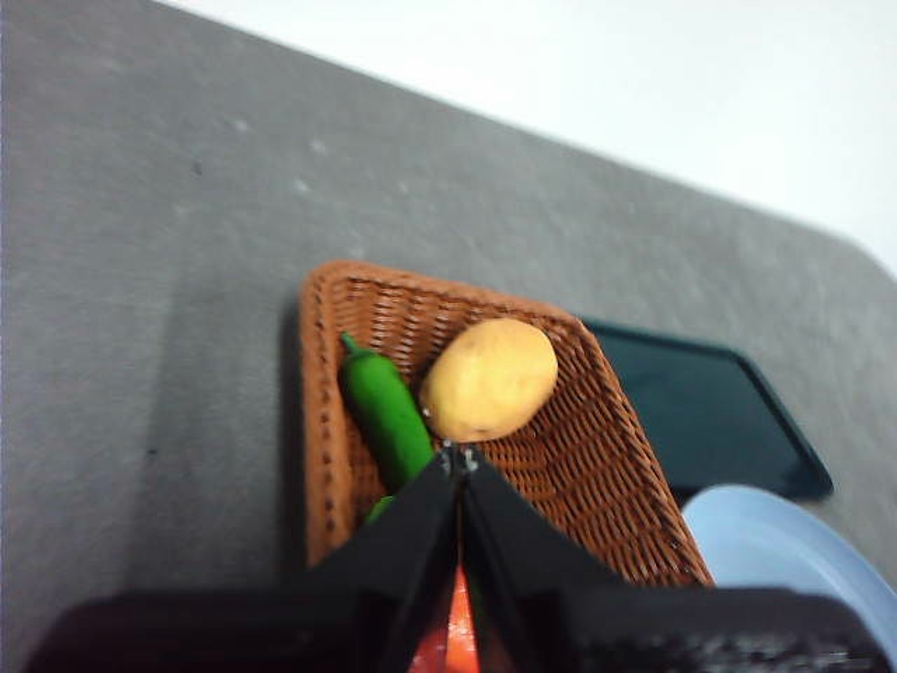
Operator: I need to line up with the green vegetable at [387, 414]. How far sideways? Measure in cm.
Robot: left by 3.7
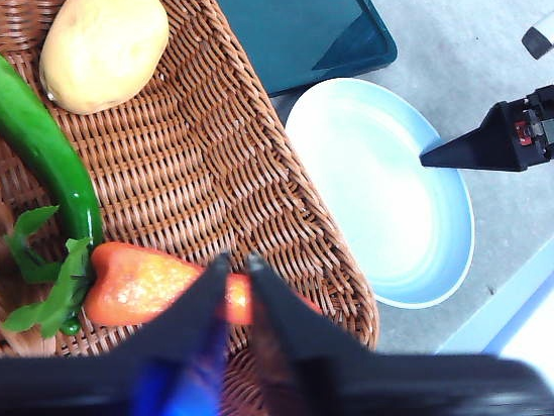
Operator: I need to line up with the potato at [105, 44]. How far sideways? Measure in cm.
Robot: left by 7.3
